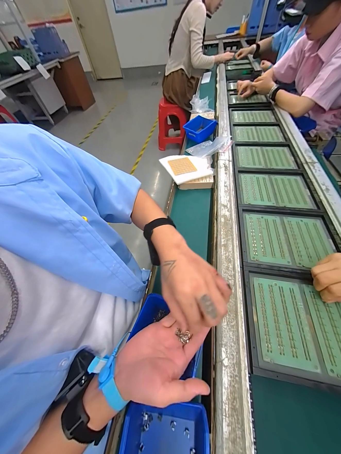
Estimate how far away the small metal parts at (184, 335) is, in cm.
26.4
